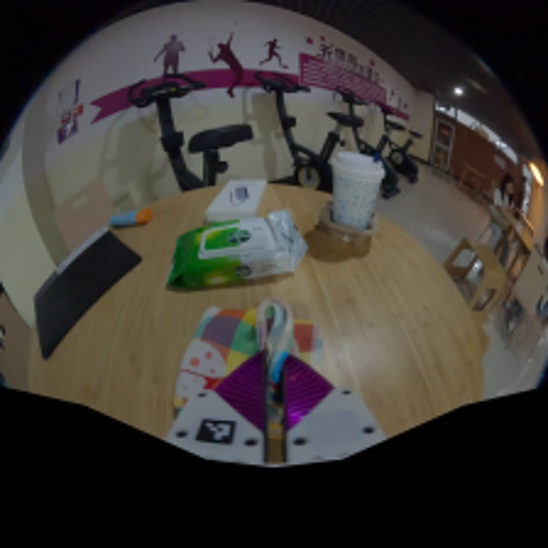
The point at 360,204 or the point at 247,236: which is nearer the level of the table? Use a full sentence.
The one that's lower is the point at 247,236.
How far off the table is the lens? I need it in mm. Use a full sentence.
The camera is 231 millimetres above the table.
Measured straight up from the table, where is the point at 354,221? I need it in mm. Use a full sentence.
The point at 354,221 is 46 millimetres above the table.
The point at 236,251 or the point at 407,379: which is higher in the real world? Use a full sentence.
The one that's higher is the point at 236,251.
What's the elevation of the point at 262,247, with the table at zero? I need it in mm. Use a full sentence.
Measured up from the table, the point at 262,247 is at 41 millimetres.
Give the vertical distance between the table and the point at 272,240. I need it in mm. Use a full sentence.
Measured up from the table, the point at 272,240 is at 41 millimetres.
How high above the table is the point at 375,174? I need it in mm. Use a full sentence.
Measured up from the table, the point at 375,174 is at 137 millimetres.
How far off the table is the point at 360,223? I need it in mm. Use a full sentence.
The point at 360,223 is 43 millimetres above the table.
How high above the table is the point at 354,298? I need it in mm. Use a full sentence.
Measured up from the table, the point at 354,298 is at 0 millimetres.
